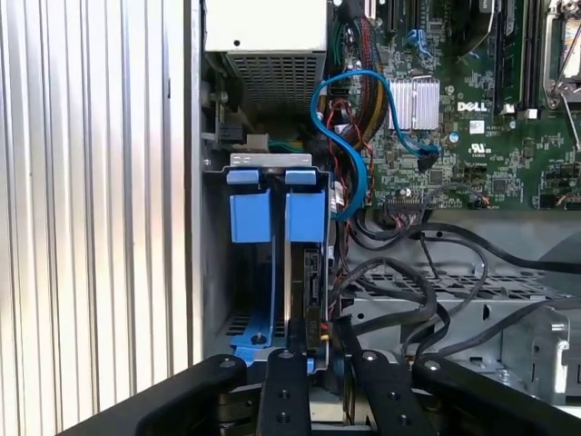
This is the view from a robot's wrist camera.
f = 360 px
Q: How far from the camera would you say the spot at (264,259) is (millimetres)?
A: 346 millimetres.
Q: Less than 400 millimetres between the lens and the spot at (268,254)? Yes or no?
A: Yes.
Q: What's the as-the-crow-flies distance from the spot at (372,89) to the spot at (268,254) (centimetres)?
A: 17.4 centimetres.
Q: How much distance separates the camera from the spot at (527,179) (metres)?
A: 0.327 metres.
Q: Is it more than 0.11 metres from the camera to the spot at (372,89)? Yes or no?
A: Yes.
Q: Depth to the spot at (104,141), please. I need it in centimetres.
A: 34.8 centimetres.
